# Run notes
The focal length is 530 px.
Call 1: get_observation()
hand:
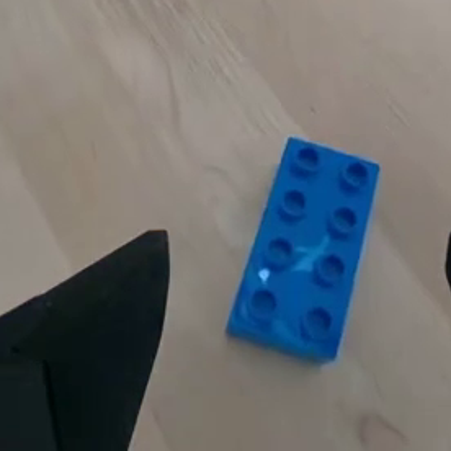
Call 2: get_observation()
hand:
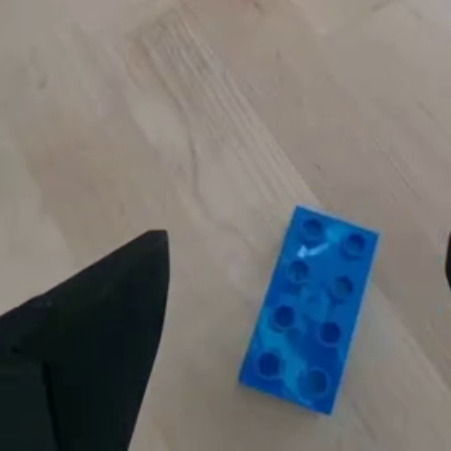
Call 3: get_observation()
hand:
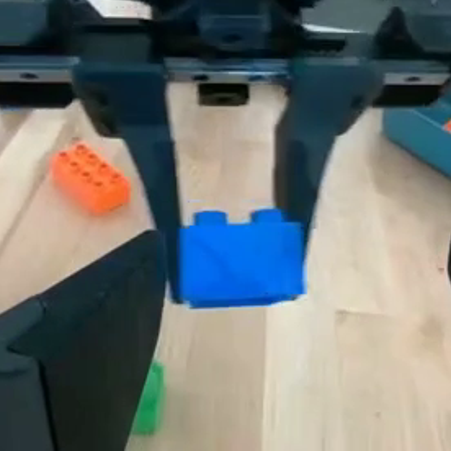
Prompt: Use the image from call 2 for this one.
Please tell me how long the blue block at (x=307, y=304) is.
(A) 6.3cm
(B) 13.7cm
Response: A

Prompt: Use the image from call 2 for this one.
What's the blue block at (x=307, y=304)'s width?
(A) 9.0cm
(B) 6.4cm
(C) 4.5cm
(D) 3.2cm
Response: D

